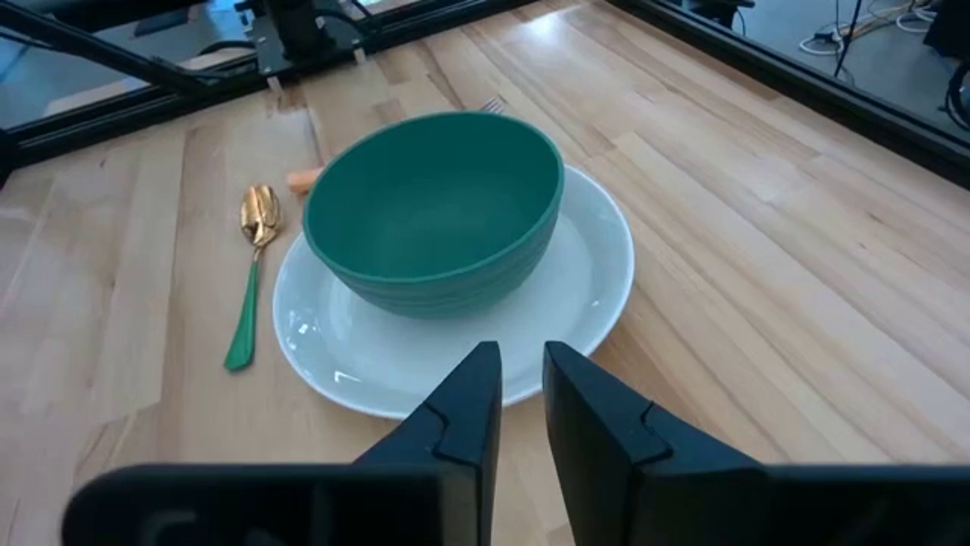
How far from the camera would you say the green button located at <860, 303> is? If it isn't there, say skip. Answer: skip
Is a plate in the frame? Return a boolean. Answer: true
